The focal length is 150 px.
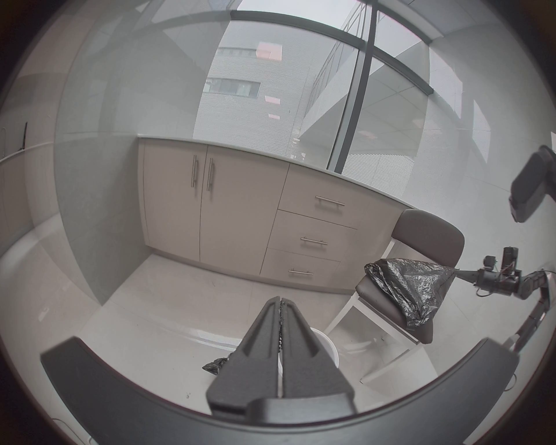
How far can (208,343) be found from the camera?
1.744 ft

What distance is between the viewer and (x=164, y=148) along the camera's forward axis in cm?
56.7

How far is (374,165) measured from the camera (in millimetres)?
1067

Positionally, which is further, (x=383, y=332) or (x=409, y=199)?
(x=409, y=199)

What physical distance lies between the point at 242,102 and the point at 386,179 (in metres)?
1.361

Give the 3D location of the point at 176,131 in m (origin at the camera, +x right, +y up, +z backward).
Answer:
(-0.704, 0.631, -0.815)

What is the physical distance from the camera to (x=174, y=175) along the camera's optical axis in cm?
62.5

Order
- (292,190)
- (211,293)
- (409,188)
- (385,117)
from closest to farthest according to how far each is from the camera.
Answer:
(292,190) → (211,293) → (385,117) → (409,188)

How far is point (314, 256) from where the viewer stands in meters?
0.825

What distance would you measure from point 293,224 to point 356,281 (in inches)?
25.31

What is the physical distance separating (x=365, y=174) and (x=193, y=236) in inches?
51.98

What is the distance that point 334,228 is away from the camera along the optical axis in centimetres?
75.0

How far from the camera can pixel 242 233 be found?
0.759 m

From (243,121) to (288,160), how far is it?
2.349ft

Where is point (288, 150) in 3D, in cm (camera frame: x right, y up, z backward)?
(8.1, 56.5, -110.2)

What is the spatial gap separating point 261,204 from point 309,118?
0.845m

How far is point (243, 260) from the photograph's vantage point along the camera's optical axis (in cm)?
82.9

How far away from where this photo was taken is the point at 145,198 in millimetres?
666

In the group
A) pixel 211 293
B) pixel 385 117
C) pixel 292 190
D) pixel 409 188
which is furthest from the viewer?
pixel 409 188

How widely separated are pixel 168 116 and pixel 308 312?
1.503 m

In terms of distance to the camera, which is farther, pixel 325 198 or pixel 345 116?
pixel 345 116

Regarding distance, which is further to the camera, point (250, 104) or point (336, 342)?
point (250, 104)

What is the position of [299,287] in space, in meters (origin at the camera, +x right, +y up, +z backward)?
(0.152, -0.464, -1.013)
